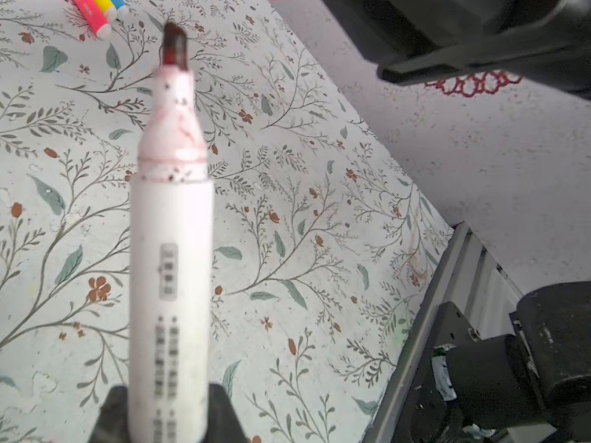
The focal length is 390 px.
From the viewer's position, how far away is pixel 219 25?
1.564ft

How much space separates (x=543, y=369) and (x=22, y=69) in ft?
1.396

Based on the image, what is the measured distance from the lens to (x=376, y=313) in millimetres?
417

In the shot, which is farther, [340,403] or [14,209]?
[340,403]

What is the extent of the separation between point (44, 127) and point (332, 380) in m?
0.279

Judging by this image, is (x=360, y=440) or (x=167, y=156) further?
(x=360, y=440)

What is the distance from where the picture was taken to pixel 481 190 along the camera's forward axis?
670mm

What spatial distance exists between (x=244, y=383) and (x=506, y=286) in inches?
20.02

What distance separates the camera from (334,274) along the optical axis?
15.65 inches

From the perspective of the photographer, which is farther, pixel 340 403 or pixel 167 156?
pixel 340 403

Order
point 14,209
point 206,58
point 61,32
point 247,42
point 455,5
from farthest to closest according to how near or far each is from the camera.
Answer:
point 247,42, point 206,58, point 61,32, point 14,209, point 455,5

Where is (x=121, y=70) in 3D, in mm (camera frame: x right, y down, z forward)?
(-153, -127, 313)

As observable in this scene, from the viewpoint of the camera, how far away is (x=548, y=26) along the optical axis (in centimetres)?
12.7

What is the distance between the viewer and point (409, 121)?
67.2cm

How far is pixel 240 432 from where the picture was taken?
0.238 ft

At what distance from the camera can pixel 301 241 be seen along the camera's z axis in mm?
387

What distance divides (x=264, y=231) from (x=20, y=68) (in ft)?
0.772

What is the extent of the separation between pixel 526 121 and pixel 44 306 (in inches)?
24.57

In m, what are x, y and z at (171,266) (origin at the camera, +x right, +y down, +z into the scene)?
(-0.020, 0.007, 0.062)

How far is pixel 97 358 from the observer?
20.1cm

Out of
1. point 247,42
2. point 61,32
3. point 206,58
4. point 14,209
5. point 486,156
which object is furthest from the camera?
point 486,156

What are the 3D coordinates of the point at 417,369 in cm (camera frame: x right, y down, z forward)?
(10.0, 12.2, 41.6)

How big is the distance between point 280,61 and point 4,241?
44.6 cm
